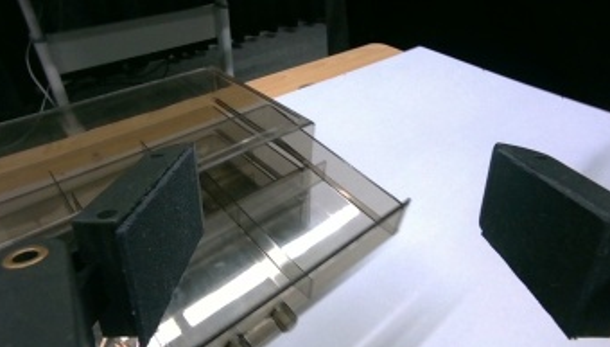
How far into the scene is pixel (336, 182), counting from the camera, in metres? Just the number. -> 0.269
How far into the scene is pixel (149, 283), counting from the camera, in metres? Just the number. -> 0.078
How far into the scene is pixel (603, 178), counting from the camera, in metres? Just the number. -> 0.409
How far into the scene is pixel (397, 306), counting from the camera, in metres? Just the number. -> 0.282
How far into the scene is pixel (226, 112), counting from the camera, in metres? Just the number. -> 0.350
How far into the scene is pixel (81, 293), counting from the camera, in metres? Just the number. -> 0.064
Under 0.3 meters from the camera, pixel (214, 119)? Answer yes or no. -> no
